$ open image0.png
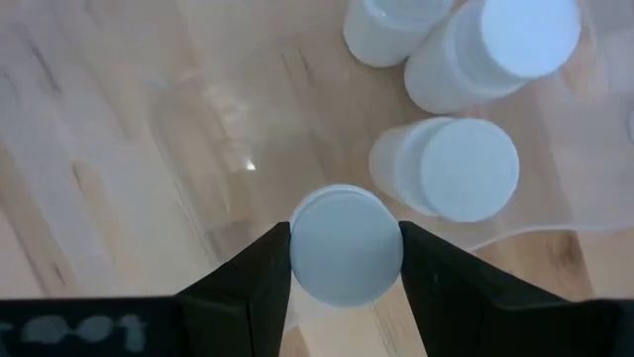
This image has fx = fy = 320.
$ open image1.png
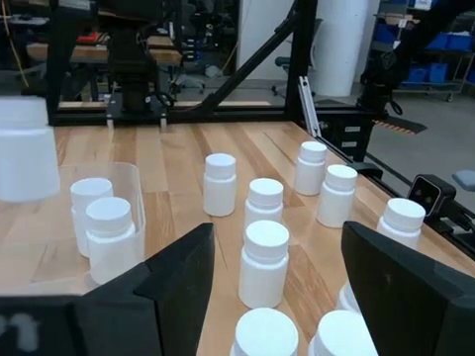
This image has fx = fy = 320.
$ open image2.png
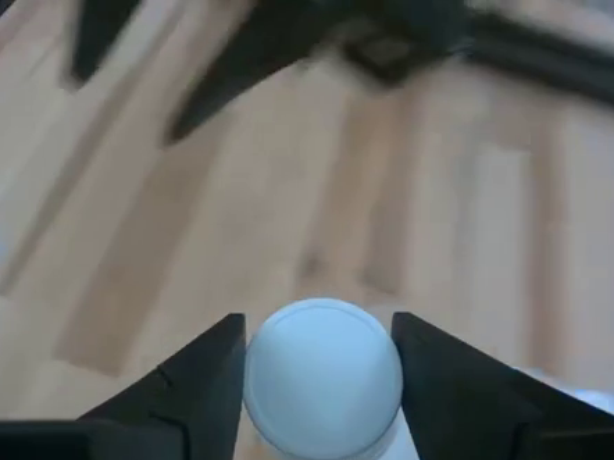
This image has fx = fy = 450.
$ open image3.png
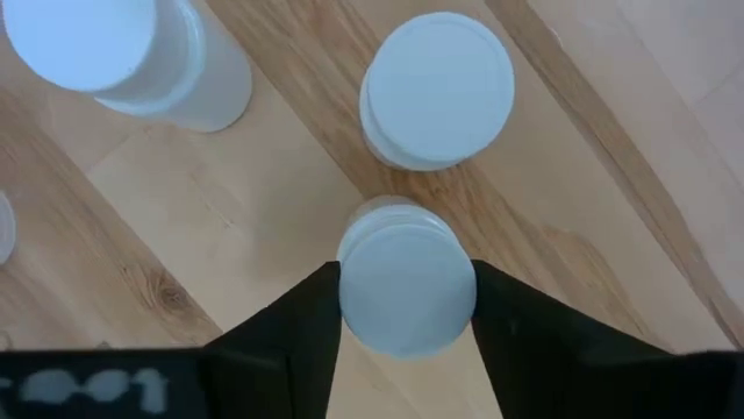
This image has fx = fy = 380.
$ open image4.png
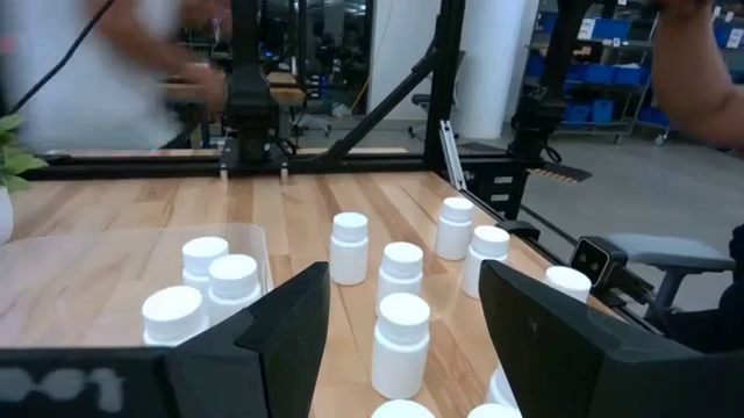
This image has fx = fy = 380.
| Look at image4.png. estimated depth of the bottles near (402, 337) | 25 centimetres |
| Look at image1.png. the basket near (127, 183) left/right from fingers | left 14 centimetres |
